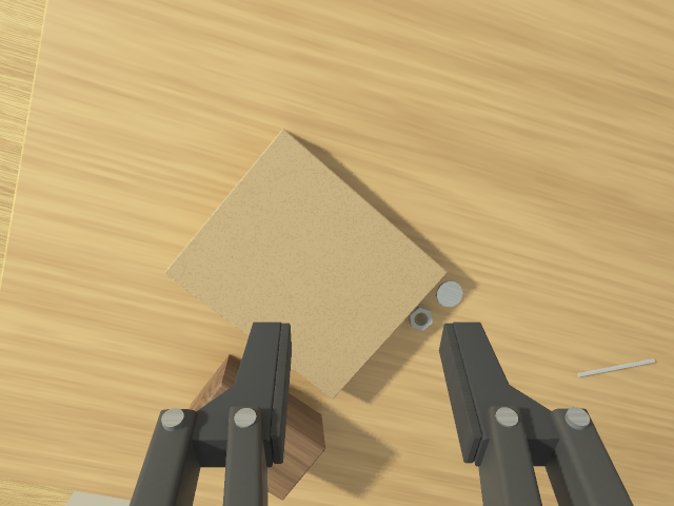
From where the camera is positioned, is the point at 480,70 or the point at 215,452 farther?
the point at 480,70

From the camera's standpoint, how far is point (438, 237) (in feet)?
1.22

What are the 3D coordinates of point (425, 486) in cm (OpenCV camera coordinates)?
(7.4, 19.3, 41.6)

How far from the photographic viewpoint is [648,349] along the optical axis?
40.8 cm

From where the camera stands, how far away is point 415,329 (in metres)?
0.39

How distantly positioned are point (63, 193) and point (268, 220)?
0.14 metres

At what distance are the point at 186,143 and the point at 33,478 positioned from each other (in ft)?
0.92

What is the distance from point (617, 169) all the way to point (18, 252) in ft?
1.42

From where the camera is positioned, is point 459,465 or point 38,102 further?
point 459,465

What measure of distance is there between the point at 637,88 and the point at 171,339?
15.09 inches

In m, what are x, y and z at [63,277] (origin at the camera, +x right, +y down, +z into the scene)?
(-0.191, 0.017, 0.352)

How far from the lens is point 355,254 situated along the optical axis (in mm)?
343

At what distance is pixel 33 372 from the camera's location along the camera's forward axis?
0.36 metres

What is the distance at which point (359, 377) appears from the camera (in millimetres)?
389

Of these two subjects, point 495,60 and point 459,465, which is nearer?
point 495,60

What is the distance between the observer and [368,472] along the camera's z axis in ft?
1.34

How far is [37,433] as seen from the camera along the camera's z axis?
375 millimetres
